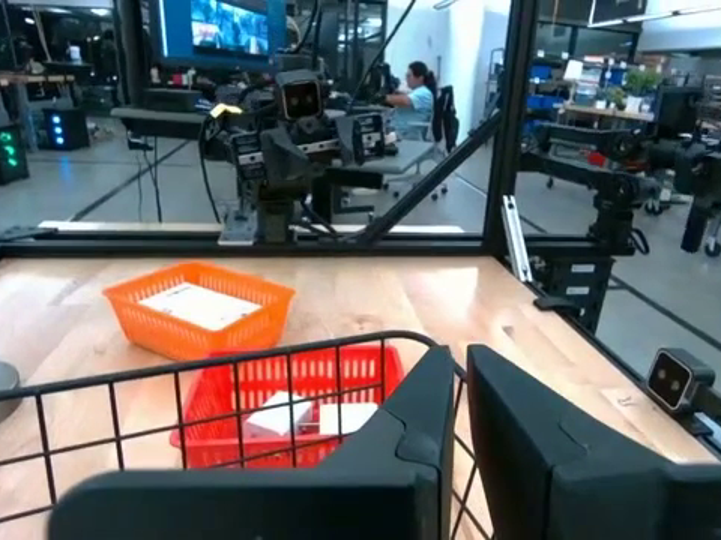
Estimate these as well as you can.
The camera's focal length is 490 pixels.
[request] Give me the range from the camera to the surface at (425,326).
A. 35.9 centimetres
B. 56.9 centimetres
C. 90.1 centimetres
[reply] B. 56.9 centimetres
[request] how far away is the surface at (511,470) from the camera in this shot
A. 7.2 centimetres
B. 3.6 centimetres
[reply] A. 7.2 centimetres
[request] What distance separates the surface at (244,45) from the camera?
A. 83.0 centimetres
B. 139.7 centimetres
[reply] B. 139.7 centimetres
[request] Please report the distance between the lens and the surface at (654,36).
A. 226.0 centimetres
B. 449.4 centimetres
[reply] B. 449.4 centimetres
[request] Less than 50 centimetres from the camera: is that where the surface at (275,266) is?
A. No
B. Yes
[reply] A. No
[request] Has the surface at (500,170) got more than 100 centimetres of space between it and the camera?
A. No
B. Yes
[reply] A. No
